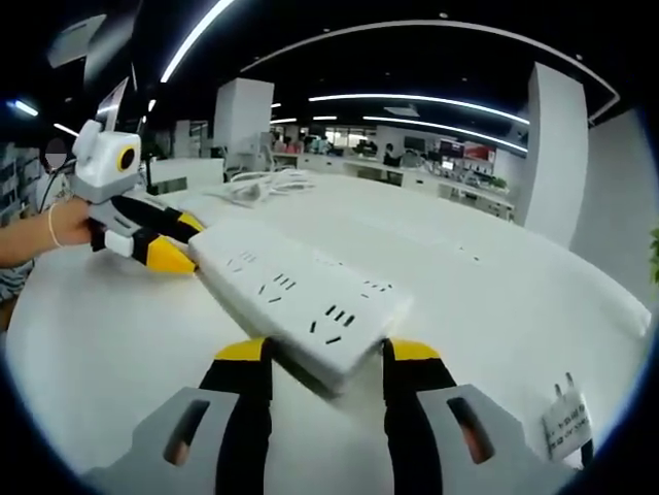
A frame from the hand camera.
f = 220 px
(1) For this image, determine the depth of the surface at [191, 297]. (in cm) Just the number.
Solution: 16.1
(2) Which one is closer to the lens, the surface at [367, 345] or the surface at [226, 384], in this image?
Solution: surface at [226, 384]
(3) Between the surface at [322, 212] and the surface at [320, 417], which is at greater depth?
Solution: surface at [322, 212]
(4) I'm wondering how far the surface at [191, 297] is from the surface at [394, 159]. (in cm) Just the number.
Solution: 320.3
(5) Pick the nearer of the surface at [473, 320] and the surface at [394, 159].
Solution: surface at [473, 320]
